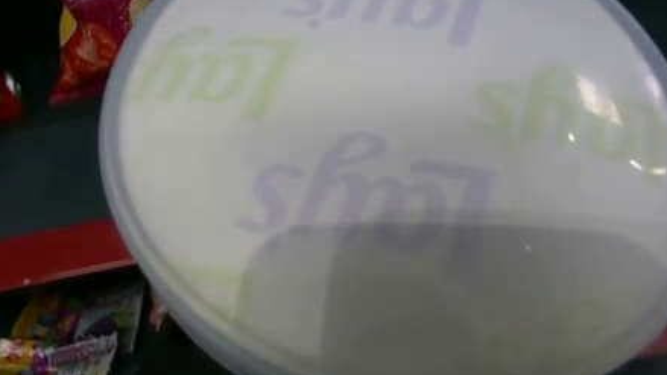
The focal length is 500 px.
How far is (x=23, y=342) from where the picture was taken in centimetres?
74.0

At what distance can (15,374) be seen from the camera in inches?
28.07

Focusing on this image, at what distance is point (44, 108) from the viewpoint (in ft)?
1.579

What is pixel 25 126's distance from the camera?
0.465m

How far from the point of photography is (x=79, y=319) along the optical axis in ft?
2.505

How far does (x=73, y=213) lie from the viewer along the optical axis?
1.193ft

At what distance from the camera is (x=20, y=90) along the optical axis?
1.620 feet

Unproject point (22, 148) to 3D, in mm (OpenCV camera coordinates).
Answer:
(-284, -36, 439)

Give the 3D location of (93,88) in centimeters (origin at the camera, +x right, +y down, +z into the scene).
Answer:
(-23.6, -9.6, 47.9)

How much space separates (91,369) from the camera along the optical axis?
0.677 metres

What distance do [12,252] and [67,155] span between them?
0.324 feet

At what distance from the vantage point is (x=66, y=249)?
36.1 centimetres

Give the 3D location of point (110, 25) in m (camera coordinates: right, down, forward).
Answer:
(-0.204, -0.148, 0.449)
